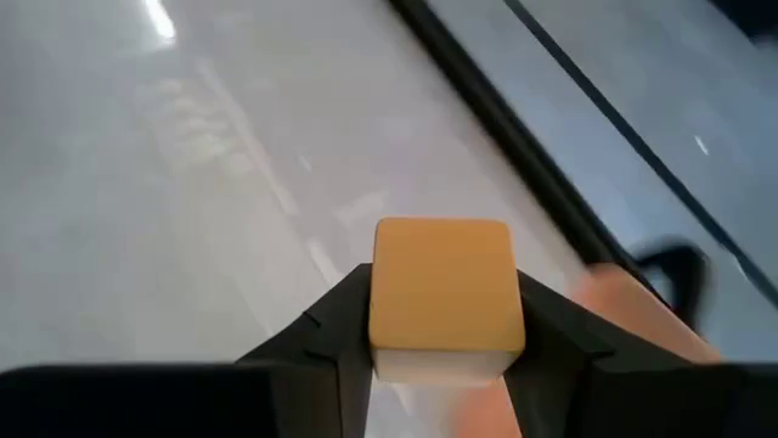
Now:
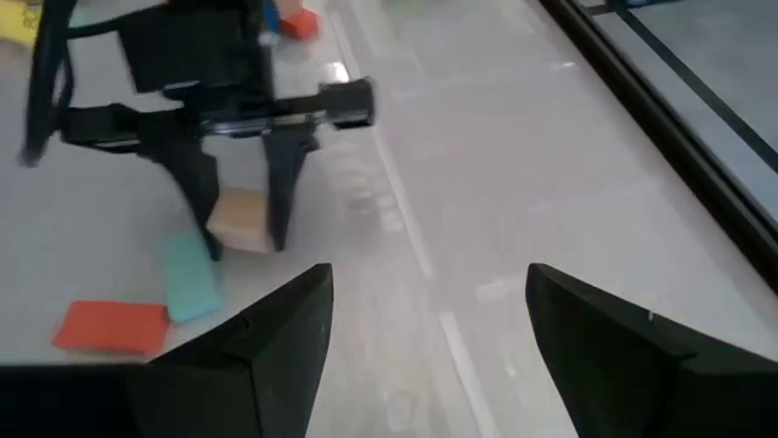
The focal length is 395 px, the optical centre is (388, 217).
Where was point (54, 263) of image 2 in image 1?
out of view
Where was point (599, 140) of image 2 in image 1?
[349, 24]
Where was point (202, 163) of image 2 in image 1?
out of view
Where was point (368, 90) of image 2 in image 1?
moved
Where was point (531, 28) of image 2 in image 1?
out of view
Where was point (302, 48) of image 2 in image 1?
out of view
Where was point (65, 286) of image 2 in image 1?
out of view
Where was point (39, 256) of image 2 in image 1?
out of view
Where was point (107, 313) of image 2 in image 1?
out of view
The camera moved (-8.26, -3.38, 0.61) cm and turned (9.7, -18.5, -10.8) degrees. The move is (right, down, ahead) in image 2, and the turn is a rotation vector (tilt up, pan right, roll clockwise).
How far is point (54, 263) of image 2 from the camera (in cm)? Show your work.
Same point in image 1: out of view, so can't triangulate
Depth ≈ 28.7 cm
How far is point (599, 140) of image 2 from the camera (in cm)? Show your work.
Same point in image 1: (349, 24)
Lens distortion: small
With the camera's turn undone = (349, 24) rotated by (-9.7, 18.5, 10.8) degrees = (506, 105)
Parallax in x = 506 - 599 = -93 px
Pixels from centre = 506 - 388 = 118 px
Depth = (focal length * move right - pixels from centre * move ahead) / parallax = (395 * (-8.26) - 118 * 0.61) / (-93) = (-3262.7 - 71.98) / (-93) = -3334.68 / (-93) = 35.9 cm
